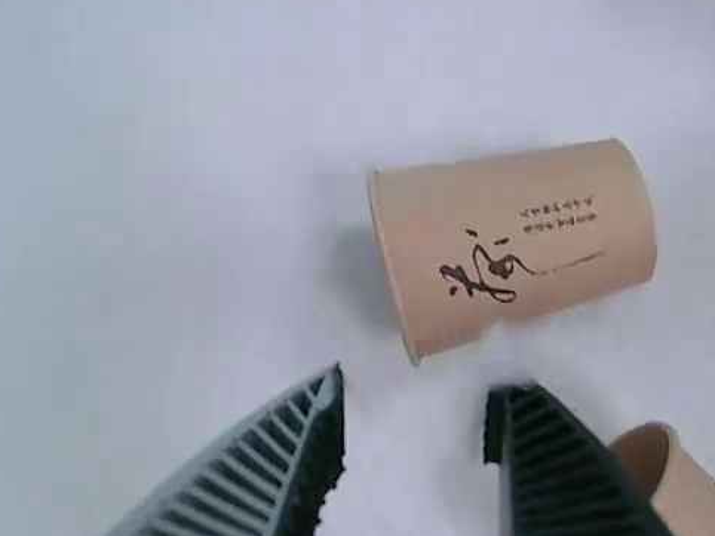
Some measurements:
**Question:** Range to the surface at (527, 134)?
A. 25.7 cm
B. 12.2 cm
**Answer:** A. 25.7 cm

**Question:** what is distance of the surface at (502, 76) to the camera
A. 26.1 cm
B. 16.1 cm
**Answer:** A. 26.1 cm

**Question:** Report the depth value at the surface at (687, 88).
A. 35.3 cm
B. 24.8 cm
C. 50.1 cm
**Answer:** B. 24.8 cm

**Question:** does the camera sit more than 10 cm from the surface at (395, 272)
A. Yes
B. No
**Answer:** A. Yes

